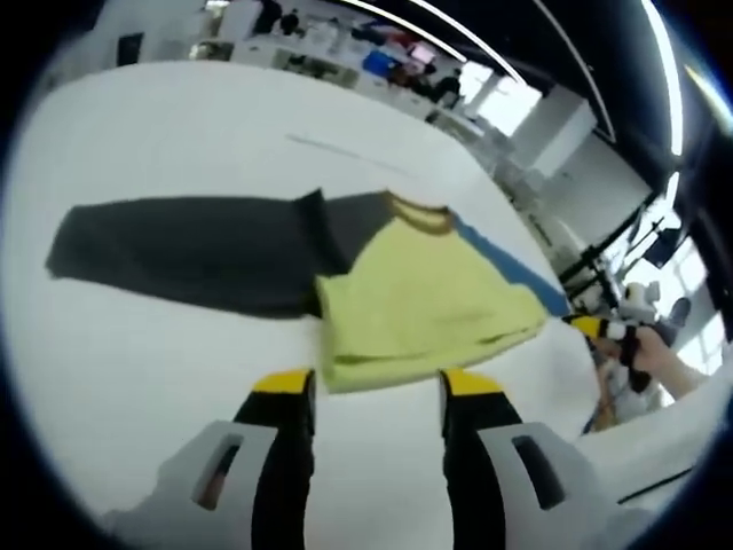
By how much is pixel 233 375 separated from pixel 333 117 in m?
0.546

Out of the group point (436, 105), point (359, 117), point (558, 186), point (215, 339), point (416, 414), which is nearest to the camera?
point (215, 339)

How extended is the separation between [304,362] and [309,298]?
0.177 feet

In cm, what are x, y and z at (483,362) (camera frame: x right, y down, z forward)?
(12.4, 10.8, 24.6)

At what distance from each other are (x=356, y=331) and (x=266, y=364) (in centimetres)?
7.3

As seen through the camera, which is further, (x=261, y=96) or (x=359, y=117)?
(x=359, y=117)

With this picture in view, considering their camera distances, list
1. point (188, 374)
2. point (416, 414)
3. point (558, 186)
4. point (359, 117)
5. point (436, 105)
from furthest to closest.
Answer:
point (558, 186)
point (436, 105)
point (359, 117)
point (416, 414)
point (188, 374)

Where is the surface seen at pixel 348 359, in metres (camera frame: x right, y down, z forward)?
(-0.019, 0.063, 0.161)

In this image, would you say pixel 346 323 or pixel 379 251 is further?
pixel 379 251

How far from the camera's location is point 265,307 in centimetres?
17.1

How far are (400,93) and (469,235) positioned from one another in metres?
2.112

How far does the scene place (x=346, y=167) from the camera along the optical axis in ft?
1.163

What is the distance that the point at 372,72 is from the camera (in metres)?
1.729

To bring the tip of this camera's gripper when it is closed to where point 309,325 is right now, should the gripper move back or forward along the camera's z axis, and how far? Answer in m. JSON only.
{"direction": "forward", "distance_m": 0.058}

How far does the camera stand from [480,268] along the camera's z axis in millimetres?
358

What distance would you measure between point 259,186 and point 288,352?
0.621 ft

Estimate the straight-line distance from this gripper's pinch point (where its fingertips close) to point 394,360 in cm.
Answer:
7.3

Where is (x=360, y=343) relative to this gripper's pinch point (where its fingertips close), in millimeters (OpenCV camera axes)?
(-9, 4, 49)

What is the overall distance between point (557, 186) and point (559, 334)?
15.528ft

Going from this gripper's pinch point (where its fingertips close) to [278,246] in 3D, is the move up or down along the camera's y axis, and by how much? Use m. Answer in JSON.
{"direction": "up", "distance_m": 0.070}

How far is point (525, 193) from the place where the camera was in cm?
289.5

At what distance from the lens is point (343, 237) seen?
0.254m

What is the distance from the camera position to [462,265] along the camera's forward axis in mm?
336

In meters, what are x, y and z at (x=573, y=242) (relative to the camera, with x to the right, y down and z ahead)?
(1.645, -0.221, 1.533)

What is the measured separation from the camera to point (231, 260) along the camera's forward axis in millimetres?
177

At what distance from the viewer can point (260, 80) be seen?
18.90 inches

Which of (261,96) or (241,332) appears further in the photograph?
(261,96)
